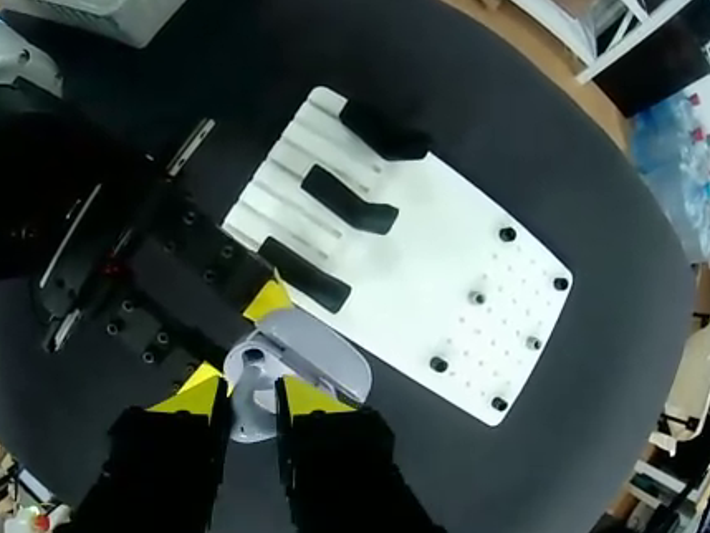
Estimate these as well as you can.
[INFO] depth reading for pixel (515, 32): 1202mm.
[INFO] pixel (230, 409) depth estimate: 96mm.
[INFO] Euclidean distance pixel (267, 366) to pixel (515, 32): 1719mm.
[INFO] pixel (267, 366) depth: 123mm.
[INFO] pixel (341, 2) vs pixel (244, 366) nearer: Pixel (244, 366).
